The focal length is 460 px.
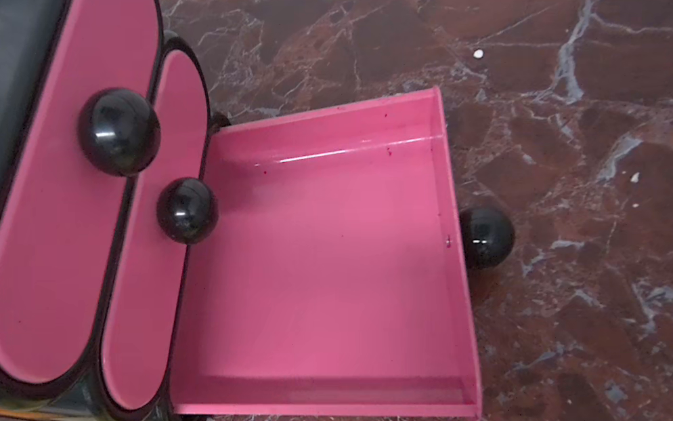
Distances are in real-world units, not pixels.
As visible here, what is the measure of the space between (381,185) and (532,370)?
129 millimetres

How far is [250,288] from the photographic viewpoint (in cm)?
28.5

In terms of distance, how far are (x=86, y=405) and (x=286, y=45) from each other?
30.9cm

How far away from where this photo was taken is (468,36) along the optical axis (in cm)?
35.9

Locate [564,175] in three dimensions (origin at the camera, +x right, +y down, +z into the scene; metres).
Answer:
(0.123, -0.015, 0.298)

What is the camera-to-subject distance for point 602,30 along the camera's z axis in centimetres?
34.0

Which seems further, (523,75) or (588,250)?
(523,75)

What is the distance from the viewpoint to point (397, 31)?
37.4 centimetres

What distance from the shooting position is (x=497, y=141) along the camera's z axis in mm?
316

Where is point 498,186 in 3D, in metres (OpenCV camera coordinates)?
(0.091, -0.010, 0.302)

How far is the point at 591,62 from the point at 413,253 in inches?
6.04

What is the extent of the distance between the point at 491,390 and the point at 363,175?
14.0cm

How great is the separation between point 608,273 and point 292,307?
0.16m

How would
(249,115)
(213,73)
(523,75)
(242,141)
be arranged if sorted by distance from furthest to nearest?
1. (213,73)
2. (249,115)
3. (523,75)
4. (242,141)

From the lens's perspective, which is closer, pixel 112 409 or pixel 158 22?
pixel 112 409

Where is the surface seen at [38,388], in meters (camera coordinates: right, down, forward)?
(-0.100, 0.055, 0.130)

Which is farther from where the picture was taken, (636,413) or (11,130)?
(636,413)

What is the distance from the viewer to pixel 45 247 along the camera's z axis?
139mm

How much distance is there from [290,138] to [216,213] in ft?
0.35

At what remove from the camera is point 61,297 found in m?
0.14

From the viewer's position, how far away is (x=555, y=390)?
0.798 feet

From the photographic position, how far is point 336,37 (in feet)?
1.26

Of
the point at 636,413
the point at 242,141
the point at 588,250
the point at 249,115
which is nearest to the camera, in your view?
the point at 636,413
